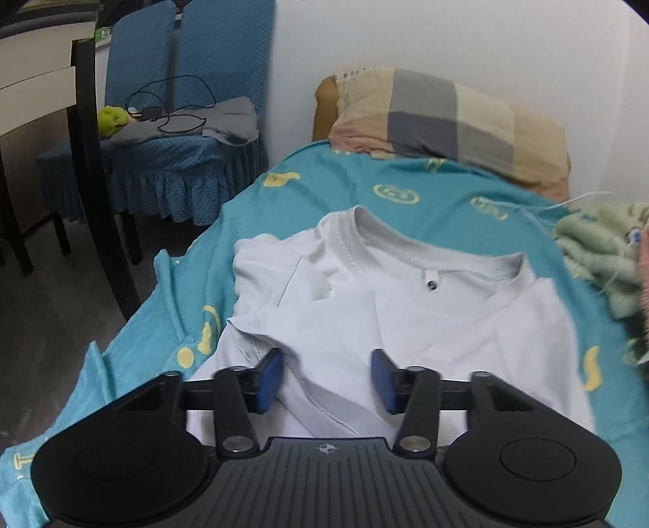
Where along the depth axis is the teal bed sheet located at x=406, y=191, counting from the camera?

46.8 cm

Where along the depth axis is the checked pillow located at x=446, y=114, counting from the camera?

61.4 cm

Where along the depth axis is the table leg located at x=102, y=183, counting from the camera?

44.2 cm

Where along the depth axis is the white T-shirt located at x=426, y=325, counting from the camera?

22.4 cm

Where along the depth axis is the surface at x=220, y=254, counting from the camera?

28.1 cm

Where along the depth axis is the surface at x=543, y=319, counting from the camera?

21.8 cm

